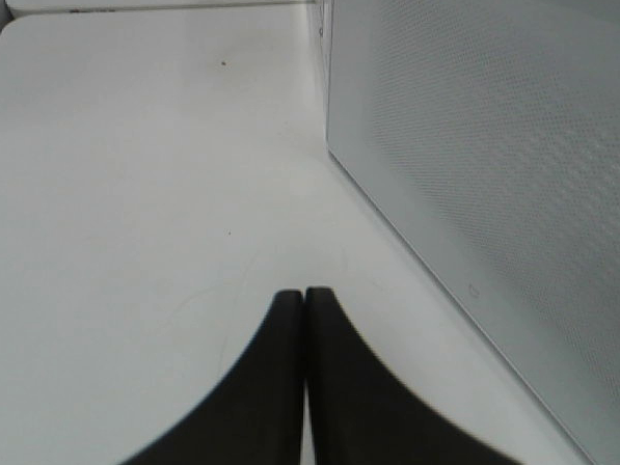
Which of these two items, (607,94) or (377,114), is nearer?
(607,94)

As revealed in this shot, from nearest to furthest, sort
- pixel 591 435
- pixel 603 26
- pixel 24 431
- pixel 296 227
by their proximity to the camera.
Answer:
pixel 603 26 → pixel 591 435 → pixel 24 431 → pixel 296 227

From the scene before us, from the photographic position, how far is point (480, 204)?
0.960 ft

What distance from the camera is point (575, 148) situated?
0.220 metres

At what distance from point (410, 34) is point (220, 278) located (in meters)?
0.212

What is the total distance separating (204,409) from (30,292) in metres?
0.353

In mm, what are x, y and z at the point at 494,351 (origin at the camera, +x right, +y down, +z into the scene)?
(123, 79, 347)

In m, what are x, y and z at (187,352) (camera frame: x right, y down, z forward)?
(-0.082, 0.080, 0.347)

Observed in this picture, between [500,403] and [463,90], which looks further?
[500,403]

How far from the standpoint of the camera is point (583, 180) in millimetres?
224

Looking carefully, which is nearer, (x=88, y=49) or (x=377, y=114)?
(x=377, y=114)

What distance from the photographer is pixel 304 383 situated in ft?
0.371

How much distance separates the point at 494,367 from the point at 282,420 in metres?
0.303

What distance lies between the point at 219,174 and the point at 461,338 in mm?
233

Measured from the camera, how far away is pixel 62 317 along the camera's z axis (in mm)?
362

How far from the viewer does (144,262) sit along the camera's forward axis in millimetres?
388

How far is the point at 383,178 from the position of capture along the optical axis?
1.238 ft

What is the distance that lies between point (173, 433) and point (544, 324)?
0.868 feet

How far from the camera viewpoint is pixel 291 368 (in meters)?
0.086

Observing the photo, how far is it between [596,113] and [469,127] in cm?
7.5

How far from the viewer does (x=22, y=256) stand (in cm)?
39.1

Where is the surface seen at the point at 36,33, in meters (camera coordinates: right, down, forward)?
(-0.298, -0.217, 0.554)

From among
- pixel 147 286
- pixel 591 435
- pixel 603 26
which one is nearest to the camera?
pixel 603 26
